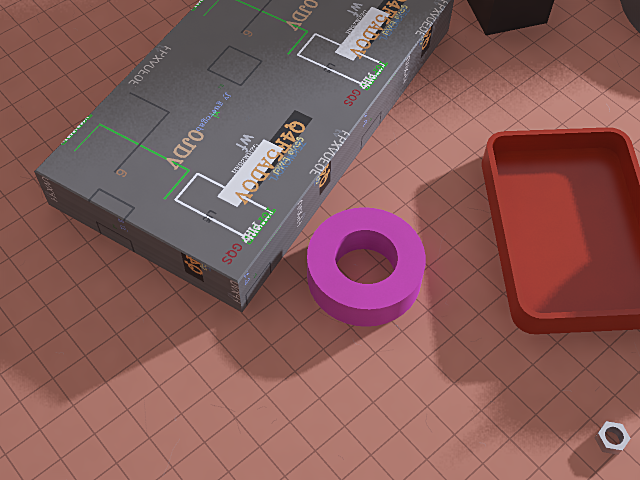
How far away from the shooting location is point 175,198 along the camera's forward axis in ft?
1.45

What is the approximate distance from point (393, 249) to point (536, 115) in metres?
0.14

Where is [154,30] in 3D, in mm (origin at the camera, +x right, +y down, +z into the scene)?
(-104, -132, 548)

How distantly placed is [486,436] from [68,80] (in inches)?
12.57

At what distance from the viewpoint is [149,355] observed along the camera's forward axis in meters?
0.43

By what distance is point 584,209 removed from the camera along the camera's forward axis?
18.74 inches

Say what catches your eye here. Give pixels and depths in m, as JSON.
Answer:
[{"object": "nut", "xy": [615, 430], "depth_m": 0.409}]

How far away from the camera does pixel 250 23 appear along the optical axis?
1.664 feet

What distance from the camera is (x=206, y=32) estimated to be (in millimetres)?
503

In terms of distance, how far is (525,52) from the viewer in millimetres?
542

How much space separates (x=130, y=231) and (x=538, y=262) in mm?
213

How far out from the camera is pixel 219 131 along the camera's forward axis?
0.46 metres

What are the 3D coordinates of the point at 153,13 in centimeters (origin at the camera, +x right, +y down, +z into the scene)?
(-10.7, -14.5, 55.6)

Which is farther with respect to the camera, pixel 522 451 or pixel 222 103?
pixel 222 103

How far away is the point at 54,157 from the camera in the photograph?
1.488ft

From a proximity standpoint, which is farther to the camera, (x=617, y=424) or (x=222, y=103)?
(x=222, y=103)

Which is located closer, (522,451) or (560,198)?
(522,451)

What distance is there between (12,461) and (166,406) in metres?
0.07
